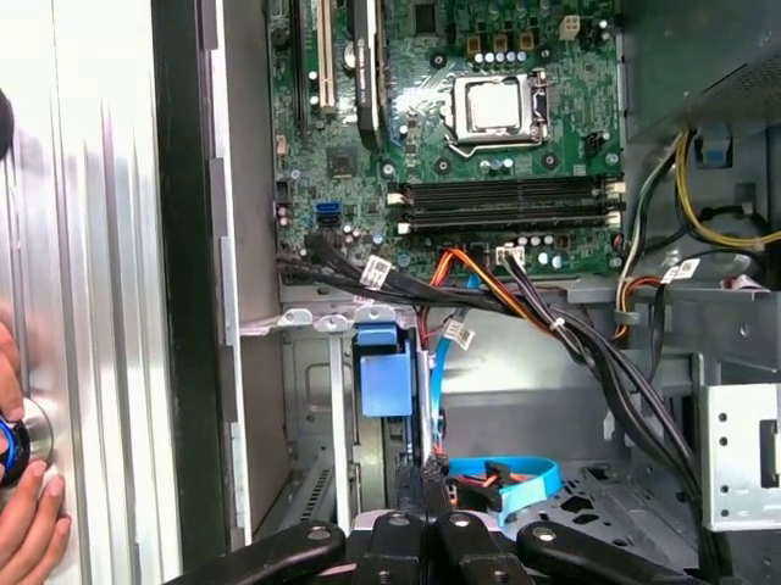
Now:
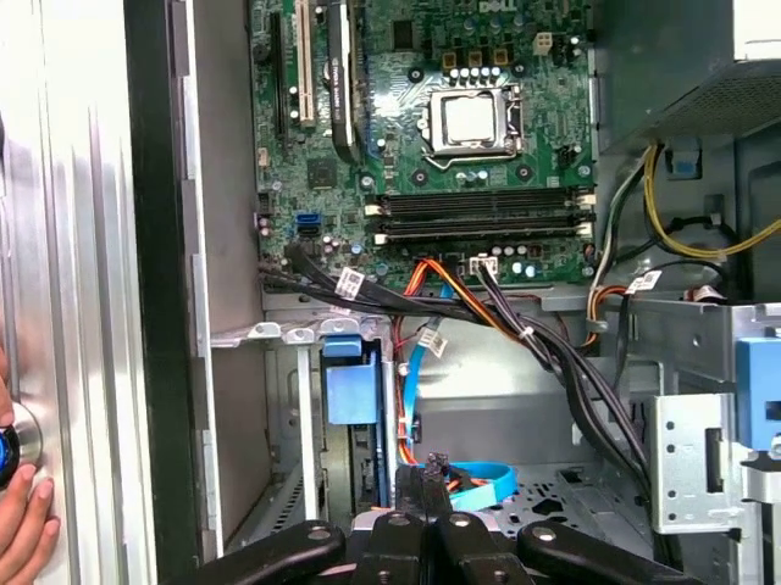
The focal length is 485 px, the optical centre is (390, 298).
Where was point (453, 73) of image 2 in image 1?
[477, 58]
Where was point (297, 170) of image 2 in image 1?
[316, 158]
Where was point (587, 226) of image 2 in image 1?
[617, 214]
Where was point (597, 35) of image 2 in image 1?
[625, 20]
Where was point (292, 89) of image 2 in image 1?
[311, 74]
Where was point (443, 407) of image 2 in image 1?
[468, 402]
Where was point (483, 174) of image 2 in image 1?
[508, 163]
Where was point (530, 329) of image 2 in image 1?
[561, 320]
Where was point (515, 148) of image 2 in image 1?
[541, 135]
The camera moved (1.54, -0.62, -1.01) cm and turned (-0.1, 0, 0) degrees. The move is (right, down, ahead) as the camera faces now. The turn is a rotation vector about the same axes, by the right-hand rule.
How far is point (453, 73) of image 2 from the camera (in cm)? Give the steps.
In image 1: (477, 58)
Lens distortion: small
Corrected for the turn = (477, 58) rotated by (0.1, 0, 0) degrees = (477, 57)
Shift in x = 477 − 453 = 24 px
Pixels from centre = 477 − 390 = 87 px
Depth = (focal length × move right − pixels from centre × move ahead) / shift = (485 × 1.54 − 87 × (-1.01)) / 24 = (746.9 − (-87.87)) / 24 = 834.77 / 24 = 34.8 cm
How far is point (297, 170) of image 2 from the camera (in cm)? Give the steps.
In image 1: (316, 158)
Lens distortion: small
Corrected for the turn = (316, 158) rotated by (0.1, 0, 0) degrees = (316, 157)
Shift in x = 316 − 297 = 19 px
Pixels from centre = 316 − 390 = -74 px
Depth = (focal length × move right − pixels from centre × move ahead) / shift = (485 × 1.54 − (-74) × (-1.01)) / 19 = (746.9 − 74.74) / 19 = 672.16 / 19 = 35.4 cm
